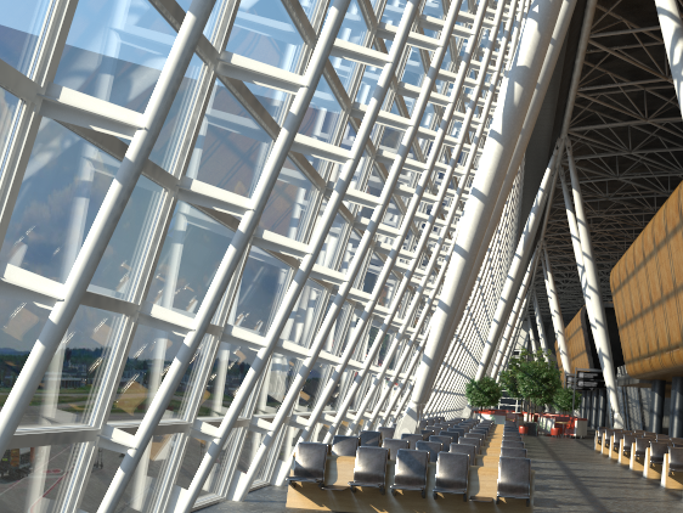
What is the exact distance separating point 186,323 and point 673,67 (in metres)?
18.1

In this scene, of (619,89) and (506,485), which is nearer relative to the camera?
(506,485)

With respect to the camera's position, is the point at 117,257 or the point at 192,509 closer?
the point at 117,257

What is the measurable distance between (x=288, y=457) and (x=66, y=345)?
10.7 metres

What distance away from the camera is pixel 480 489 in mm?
13746

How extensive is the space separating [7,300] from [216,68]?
3.19 m

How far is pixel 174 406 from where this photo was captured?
11254mm

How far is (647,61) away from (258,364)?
41341 millimetres

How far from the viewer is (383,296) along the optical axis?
77.4 feet

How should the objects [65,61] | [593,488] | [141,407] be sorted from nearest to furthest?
[65,61], [141,407], [593,488]

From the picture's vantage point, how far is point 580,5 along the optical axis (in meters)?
35.5

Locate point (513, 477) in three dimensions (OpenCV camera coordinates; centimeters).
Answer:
(223, 285, 1362)

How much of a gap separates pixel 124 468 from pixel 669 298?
27882 millimetres

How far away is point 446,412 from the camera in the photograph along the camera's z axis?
2229 inches

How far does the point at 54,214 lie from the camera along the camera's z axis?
7.44 metres

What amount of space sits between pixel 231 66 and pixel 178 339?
9.34ft

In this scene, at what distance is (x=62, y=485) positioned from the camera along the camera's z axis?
8884 mm

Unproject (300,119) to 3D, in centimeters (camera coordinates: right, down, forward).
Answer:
(-34, -113, 926)

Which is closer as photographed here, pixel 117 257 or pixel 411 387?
pixel 117 257

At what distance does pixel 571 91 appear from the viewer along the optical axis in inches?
1777

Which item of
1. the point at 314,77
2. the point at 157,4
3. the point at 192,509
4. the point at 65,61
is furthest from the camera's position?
the point at 192,509

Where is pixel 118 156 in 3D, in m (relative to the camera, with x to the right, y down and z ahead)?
(-1.62, -0.71, 8.01)

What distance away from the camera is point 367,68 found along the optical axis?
15428mm
